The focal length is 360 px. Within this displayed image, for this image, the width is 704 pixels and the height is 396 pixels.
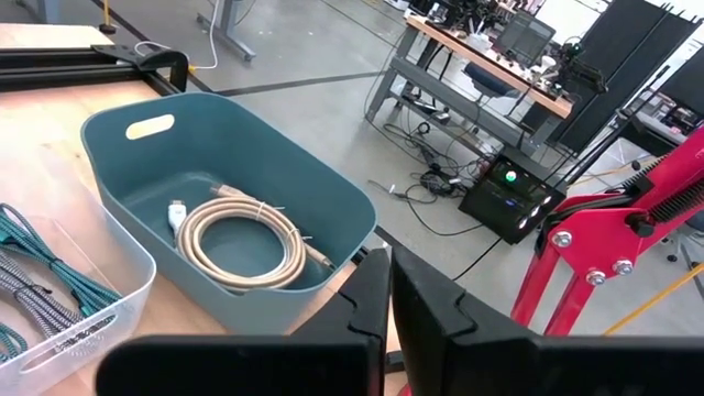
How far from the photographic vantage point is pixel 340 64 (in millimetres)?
3597

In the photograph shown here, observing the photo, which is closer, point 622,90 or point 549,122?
point 549,122

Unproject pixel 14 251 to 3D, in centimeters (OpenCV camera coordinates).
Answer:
(-31.5, 4.8, 32.6)

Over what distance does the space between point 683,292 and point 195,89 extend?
4.209m

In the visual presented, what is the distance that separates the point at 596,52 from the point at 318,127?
307.5cm

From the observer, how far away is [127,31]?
2.443 metres

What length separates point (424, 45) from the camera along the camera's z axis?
3.086 m

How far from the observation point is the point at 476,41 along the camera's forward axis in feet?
8.267

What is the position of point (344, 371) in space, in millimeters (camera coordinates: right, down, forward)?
(-1, 17, 35)

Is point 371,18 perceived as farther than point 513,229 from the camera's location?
Yes

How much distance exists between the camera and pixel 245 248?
1.445 ft

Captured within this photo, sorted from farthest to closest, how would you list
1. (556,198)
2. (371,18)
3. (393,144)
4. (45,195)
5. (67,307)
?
1. (371,18)
2. (393,144)
3. (556,198)
4. (45,195)
5. (67,307)

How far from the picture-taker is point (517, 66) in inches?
96.05

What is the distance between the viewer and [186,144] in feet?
1.494

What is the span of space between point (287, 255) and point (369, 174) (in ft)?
6.328

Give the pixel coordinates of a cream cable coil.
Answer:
[237,239]

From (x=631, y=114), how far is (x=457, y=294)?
287.0cm

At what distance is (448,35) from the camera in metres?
2.386
